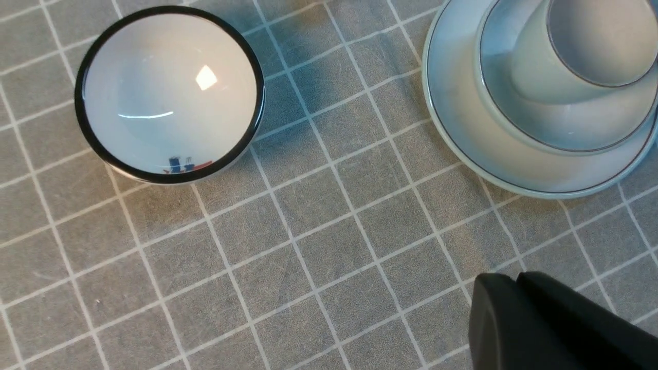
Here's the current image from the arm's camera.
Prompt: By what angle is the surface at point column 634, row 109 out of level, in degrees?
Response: roughly 18°

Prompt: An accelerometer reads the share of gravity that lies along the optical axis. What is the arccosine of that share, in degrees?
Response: roughly 11°

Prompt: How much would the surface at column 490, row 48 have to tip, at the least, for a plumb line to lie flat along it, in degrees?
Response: roughly 49°

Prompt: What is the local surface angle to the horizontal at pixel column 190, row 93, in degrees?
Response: roughly 9°

